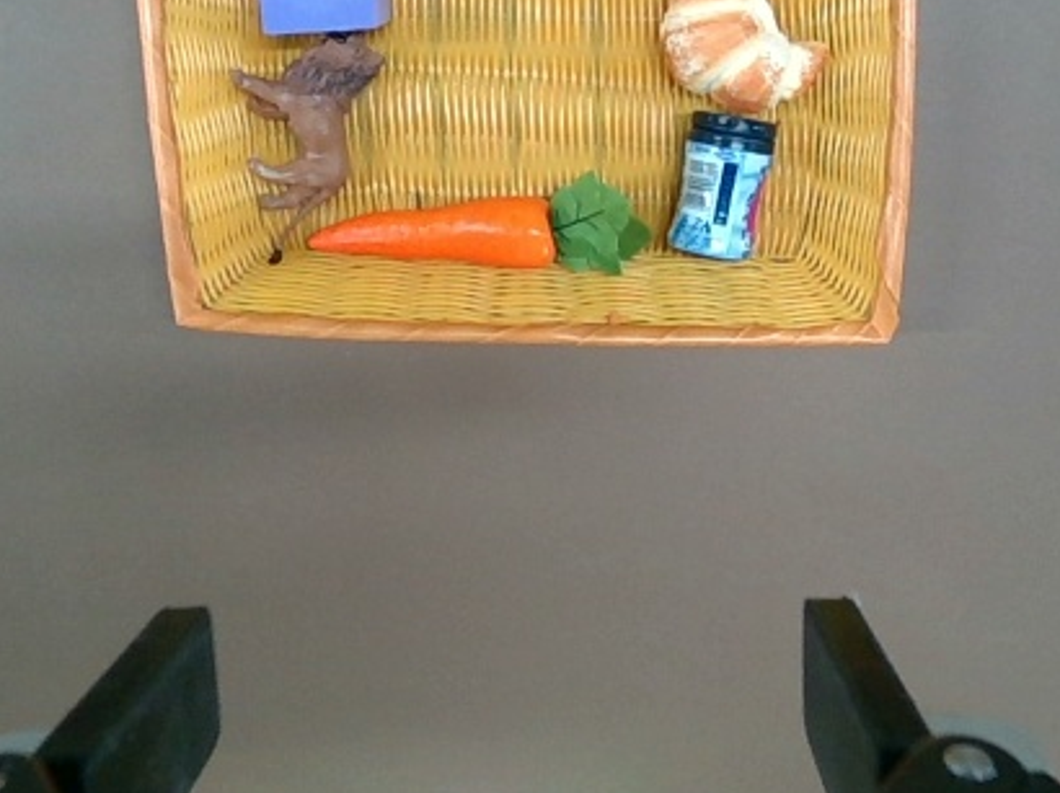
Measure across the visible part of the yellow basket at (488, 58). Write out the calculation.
Real span ~ 39.4 cm
Endpoints: (145, 54), (912, 64)
Apparent span = sqrt((912 - 145)**2 + (64 - 54)**2) = 767 px
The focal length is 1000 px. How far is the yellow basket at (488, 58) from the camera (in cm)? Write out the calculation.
Depth = focal length * real span / apparent span = 1000 * 39.4 / 767 = 51.4 cm
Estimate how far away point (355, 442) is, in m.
0.605
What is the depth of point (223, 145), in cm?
55.2
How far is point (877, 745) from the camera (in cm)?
11.4
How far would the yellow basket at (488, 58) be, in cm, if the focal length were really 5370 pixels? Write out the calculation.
Depth = focal length * real span / apparent span = 5370 * 39.4 / 767 = 275.9 cm
